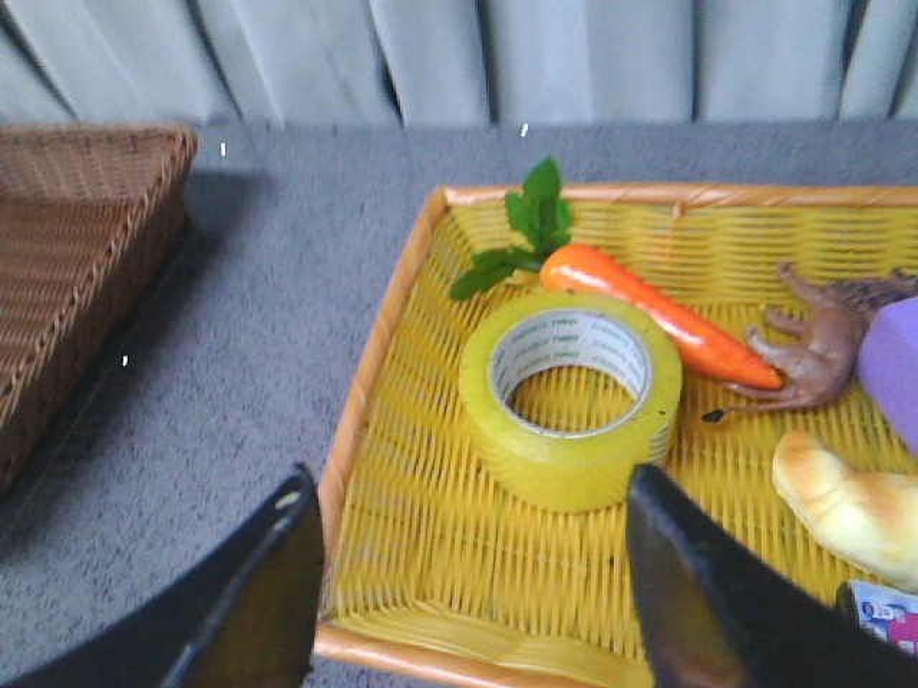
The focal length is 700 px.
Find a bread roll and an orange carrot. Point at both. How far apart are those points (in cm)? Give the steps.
Bread roll: at (858, 515), depth ≈ 30.0 cm
Orange carrot: at (712, 351), depth ≈ 37.1 cm
Offset across the image ≈ 7.6 cm
Depth offset = 37.1 - 30.0 = 7.1 cm
Total distance = √(offset across the image² + depth offset²) = √(7.6² + 7.1²) = 10.4 cm
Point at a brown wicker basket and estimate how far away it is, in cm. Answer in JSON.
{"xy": [91, 194], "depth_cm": 57.9}
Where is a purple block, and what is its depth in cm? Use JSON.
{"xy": [887, 361], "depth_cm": 33.9}
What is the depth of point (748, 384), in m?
0.372
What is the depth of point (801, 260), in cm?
40.0
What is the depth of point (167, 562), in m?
0.380
